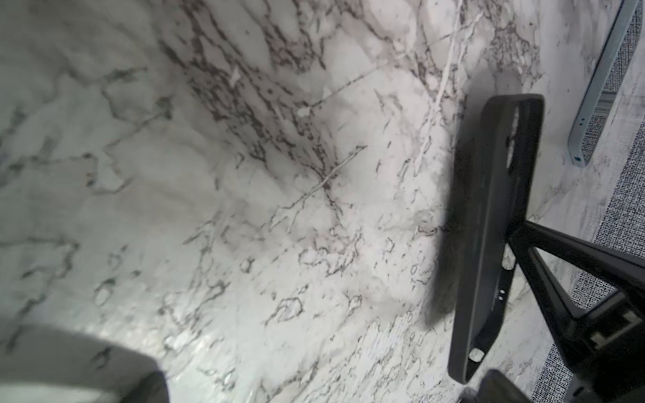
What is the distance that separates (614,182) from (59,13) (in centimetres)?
81.5

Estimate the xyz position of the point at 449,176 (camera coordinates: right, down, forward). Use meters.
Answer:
(0.066, -0.012, 0.182)

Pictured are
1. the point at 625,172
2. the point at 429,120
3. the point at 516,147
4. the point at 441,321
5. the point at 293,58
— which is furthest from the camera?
the point at 625,172

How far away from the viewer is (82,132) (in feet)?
0.22

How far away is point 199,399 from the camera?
0.356 feet

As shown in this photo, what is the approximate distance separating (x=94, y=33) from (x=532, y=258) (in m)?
0.24

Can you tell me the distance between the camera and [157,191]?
0.08m

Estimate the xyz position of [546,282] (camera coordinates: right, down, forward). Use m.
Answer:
(0.135, 0.046, 0.215)

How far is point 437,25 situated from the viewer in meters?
0.14

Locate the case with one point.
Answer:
(493, 240)

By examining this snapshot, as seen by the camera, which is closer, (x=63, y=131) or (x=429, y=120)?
(x=63, y=131)

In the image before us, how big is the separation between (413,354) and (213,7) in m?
0.20

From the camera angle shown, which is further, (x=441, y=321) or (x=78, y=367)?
(x=441, y=321)

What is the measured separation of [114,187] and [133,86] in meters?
0.02

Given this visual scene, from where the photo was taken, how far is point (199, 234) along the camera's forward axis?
9.2 cm

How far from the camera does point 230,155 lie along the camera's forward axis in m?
0.09

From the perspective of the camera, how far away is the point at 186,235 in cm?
9.0

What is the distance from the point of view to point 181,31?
75 mm
